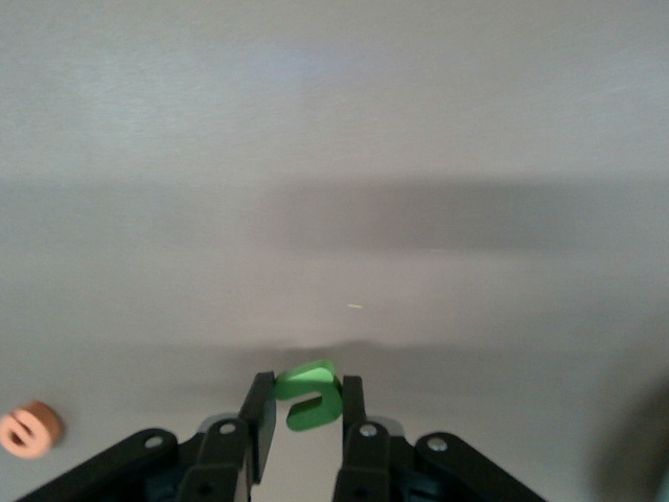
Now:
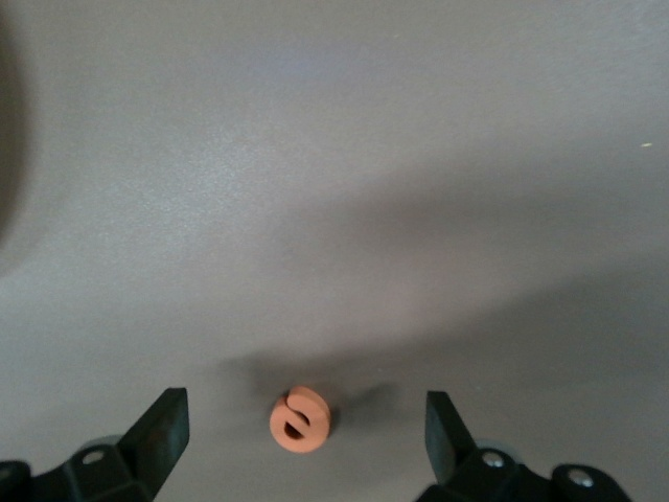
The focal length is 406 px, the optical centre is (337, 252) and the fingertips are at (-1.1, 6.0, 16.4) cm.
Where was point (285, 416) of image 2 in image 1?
[12, 427]
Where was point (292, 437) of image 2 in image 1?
[17, 444]
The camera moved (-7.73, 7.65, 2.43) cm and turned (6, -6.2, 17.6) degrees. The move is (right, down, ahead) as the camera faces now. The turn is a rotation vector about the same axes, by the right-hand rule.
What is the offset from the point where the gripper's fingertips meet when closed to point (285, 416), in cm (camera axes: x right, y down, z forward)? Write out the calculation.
Same point in image 1: (12, 427)
Lens distortion: small
With the camera's turn undone = (12, 427) rotated by (-6, 6.2, -17.6) degrees = (132, 550)
Disparity in x = 132 - 285 = -153 px
Pixels from centre = 132 - 337 = -205 px
Depth = (focal length * move right - pixels from centre * move ahead) / disparity = (406 * (-7.73) - (-205) * 2.43) / (-153) = (-3138.38 - (-498.15)) / (-153) = -2640.23 / (-153) = 17.3 cm
Right of the camera = (x - centre x) * depth / focal length = (285 - 337) * 17.3 / 406 = -2.2 cm
Down from the camera = (y - centre y) * depth / focal length = (416 - 252) * 17.3 / 406 = 7.0 cm
Offset = (right, down, depth) - fingertips = (-2.2, 7.0, 17.3) - (-1.1, 6.0, 16.4) = (-1.1, 1.0, 0.9) cm
If I closed now, would that point be between the fingertips? maybe
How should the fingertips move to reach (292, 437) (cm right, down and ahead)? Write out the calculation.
Same point in image 1: (17, 444)
Lens distortion: small
With the camera's turn undone = (17, 444) rotated by (-6, 6.2, -17.6) degrees = (141, 566)
Disparity in x = 141 - 292 = -151 px
Pixels from centre = 141 - 337 = -196 px
Depth = (focal length * move right - pixels from centre * move ahead) / disparity = (406 * (-7.73) - (-196) * 2.43) / (-151) = (-3138.38 - (-476.28)) / (-151) = -2662.1 / (-151) = 17.6 cm
Right of the camera = (x - centre x) * depth / focal length = (292 - 337) * 17.6 / 406 = -2.0 cm
Down from the camera = (y - centre y) * depth / focal length = (437 - 252) * 17.6 / 406 = 8.0 cm
Offset = (right, down, depth) - fingertips = (-2.0, 8.0, 17.6) - (-1.1, 6.0, 16.4) = (-0.9, 2.0, 1.2) cm
If I closed now, would that point be between the fingertips? no
